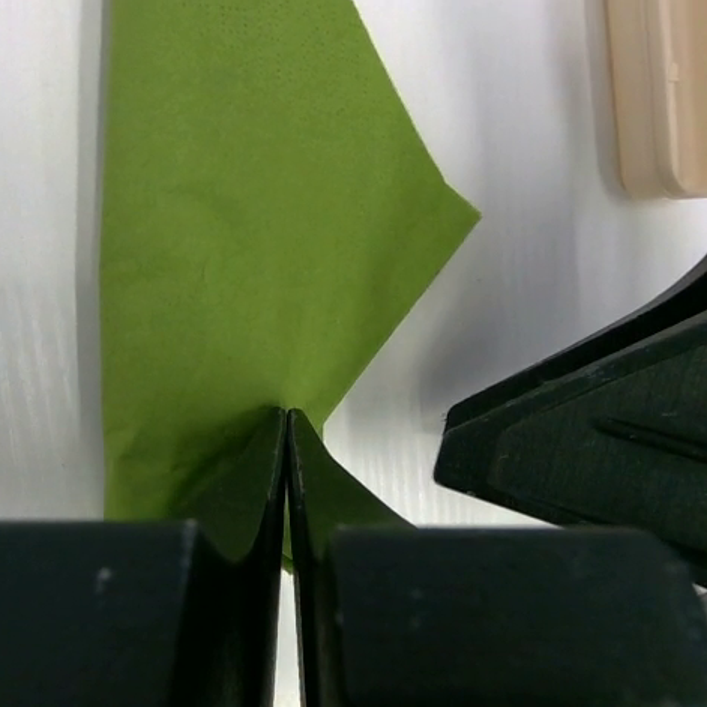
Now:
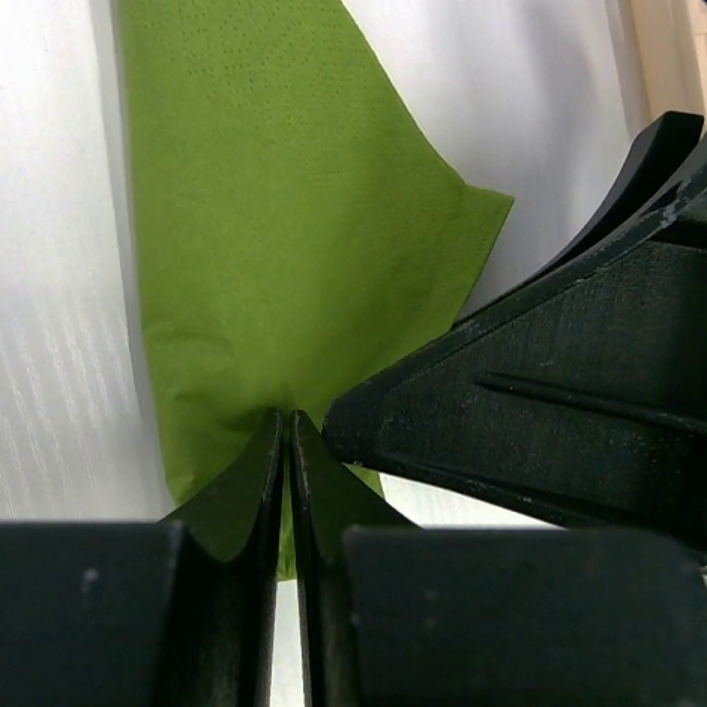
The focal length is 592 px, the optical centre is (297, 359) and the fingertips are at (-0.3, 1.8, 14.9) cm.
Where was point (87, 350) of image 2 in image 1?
[32, 340]
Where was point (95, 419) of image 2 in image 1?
[32, 423]
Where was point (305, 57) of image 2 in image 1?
[298, 16]
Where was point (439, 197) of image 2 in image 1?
[418, 189]
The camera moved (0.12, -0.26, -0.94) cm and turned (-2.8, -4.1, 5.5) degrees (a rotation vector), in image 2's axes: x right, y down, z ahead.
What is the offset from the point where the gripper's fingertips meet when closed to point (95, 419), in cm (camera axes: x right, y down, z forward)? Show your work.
Same point in image 1: (32, 423)
Lens distortion: small
With the camera's turn undone = (32, 423) rotated by (2.8, 4.1, -5.5) degrees = (88, 415)
Parallax in x = 88 - 95 = -7 px, too small to triangulate
Depth ~ 14.4 cm
Right of the camera = (x - centre x) * depth / focal length = (95 - 297) * 14.4 / 592 = -4.9 cm
Down from the camera = (y - centre y) * depth / focal length = (419 - 359) * 14.4 / 592 = 1.5 cm
From the fingertips = (right, down, depth) - fingertips = (-4.9, 1.5, 14.4) - (-0.3, 1.8, 14.9) = (-4.6, -0.3, -0.5) cm
Between the fingers? maybe
